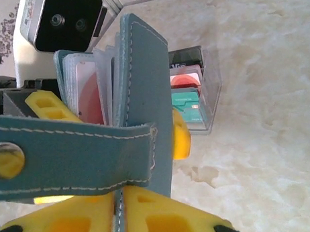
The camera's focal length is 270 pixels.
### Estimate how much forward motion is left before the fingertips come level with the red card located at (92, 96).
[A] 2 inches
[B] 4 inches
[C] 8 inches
A

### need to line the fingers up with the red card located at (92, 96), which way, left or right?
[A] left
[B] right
A

